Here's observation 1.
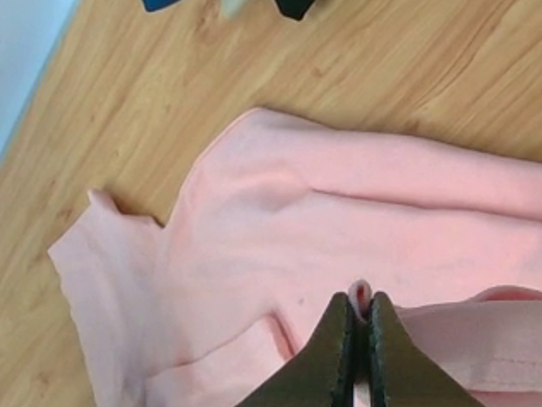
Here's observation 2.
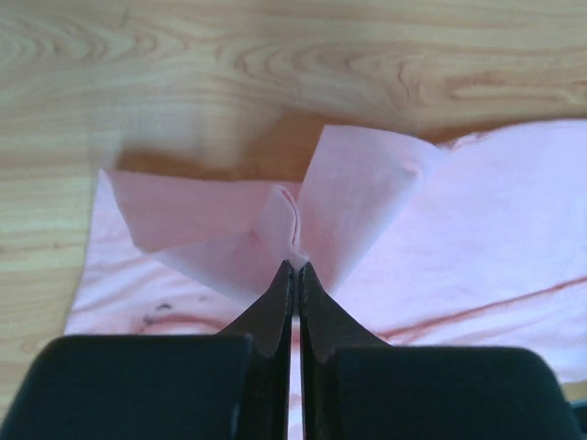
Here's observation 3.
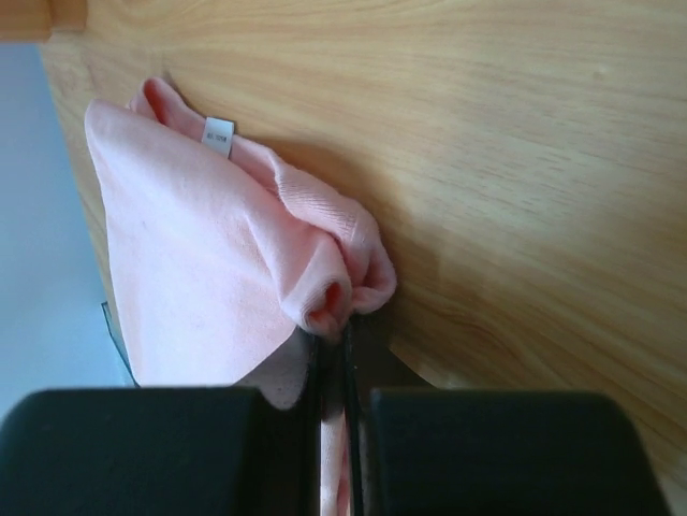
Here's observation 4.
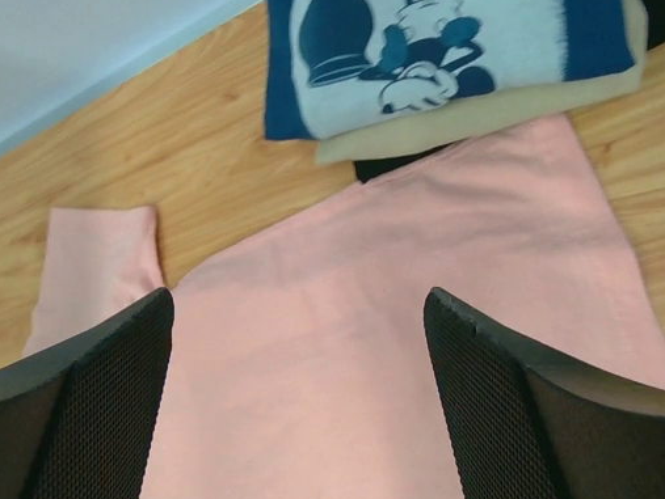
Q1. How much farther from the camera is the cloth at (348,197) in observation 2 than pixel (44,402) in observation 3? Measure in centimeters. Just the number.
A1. 16.6

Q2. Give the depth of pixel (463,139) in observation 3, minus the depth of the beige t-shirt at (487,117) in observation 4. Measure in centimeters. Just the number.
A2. -25.3

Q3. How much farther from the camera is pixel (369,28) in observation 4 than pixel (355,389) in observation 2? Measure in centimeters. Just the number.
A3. 30.6

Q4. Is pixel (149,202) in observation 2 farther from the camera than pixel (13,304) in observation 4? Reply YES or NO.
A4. NO

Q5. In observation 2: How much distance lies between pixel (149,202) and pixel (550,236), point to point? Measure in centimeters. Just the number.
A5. 35.6

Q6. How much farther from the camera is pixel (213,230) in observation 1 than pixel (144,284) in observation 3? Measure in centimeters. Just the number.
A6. 26.4

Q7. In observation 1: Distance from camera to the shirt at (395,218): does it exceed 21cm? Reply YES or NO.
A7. YES

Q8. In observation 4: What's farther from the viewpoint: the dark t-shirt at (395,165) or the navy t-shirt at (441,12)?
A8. dark t-shirt

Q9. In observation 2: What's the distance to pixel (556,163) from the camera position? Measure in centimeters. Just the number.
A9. 30.9

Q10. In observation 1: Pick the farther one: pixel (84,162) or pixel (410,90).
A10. pixel (84,162)

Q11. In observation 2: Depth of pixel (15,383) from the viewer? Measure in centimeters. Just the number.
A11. 27.9

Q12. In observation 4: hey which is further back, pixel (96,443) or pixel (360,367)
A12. pixel (360,367)

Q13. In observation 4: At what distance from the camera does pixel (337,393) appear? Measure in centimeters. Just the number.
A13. 43.1

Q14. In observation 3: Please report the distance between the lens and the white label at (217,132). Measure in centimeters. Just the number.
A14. 18.3

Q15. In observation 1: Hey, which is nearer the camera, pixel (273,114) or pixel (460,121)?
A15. pixel (460,121)

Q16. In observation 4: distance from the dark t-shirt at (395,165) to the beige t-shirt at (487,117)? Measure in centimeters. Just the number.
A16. 8.8

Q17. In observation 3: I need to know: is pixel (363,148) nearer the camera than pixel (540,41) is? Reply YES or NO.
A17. NO

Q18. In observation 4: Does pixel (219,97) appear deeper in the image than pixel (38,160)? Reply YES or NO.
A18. NO

